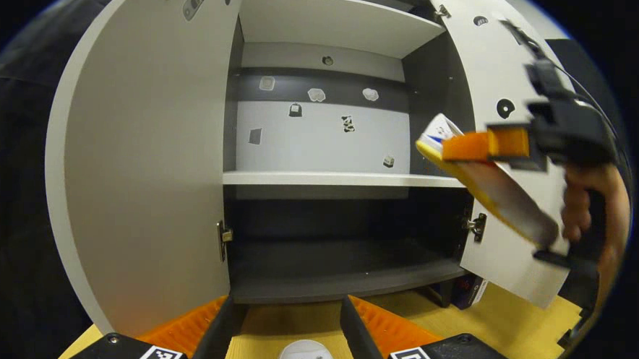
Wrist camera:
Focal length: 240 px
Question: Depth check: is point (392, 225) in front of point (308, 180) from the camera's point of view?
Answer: No

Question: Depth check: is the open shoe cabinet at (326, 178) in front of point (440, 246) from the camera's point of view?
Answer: Yes

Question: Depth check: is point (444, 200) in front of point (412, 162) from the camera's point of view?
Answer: Yes

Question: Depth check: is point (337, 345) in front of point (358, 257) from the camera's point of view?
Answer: Yes

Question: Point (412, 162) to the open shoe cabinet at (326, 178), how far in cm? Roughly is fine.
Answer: 41 cm

